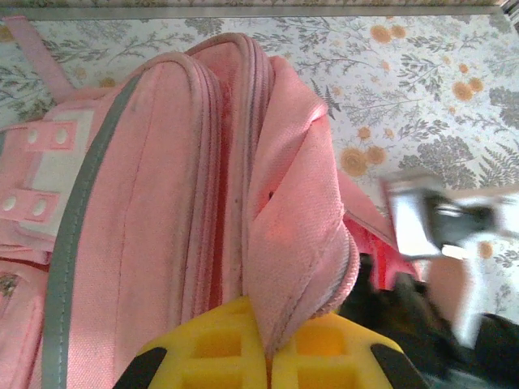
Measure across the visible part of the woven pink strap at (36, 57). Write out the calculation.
Actual size: about 2.7 cm
Edge pixels: (30, 62), (47, 50)
Apparent size = sqrt((47 - 30)^2 + (62 - 50)^2) = 21 px
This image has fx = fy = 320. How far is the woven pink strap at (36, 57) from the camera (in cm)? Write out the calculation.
Distance from the camera = focal length * actual size / apparent size = 320 * 2.7 / 21 = 41.1 cm
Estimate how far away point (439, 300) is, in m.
0.168
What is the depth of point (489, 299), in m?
0.457
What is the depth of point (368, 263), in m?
0.208
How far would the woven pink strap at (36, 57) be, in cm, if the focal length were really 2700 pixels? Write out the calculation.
Distance from the camera = focal length * actual size / apparent size = 2700 * 2.7 / 21 = 347.1 cm
